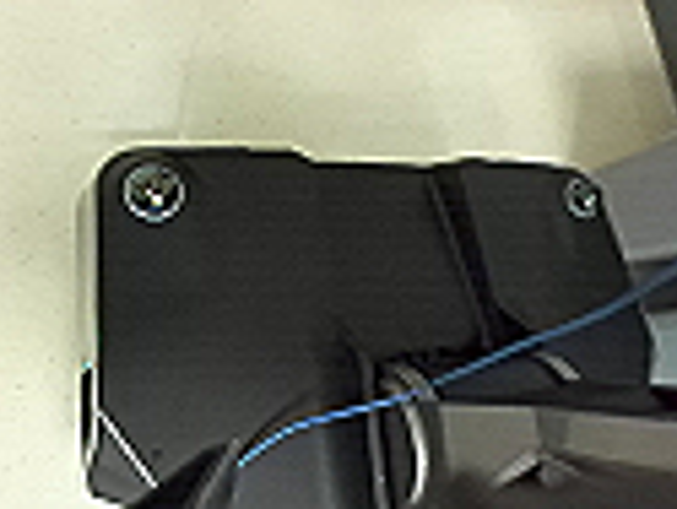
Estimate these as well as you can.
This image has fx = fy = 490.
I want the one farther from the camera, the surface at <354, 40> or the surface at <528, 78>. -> surface at <528, 78>
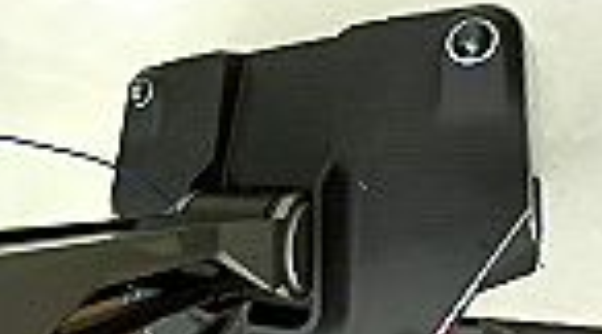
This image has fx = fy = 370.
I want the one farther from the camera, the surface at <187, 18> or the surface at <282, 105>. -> surface at <187, 18>
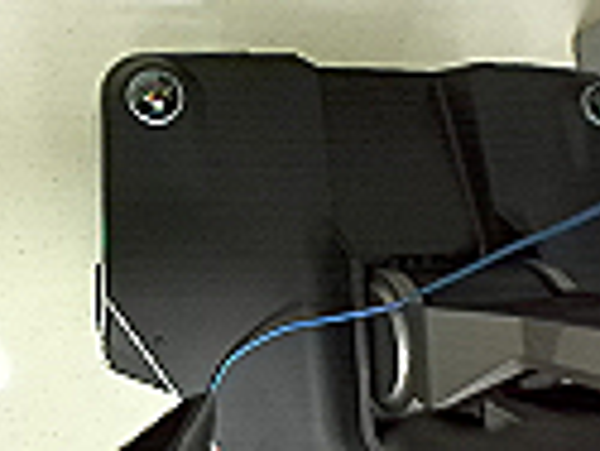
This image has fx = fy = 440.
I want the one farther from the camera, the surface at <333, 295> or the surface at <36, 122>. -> surface at <36, 122>
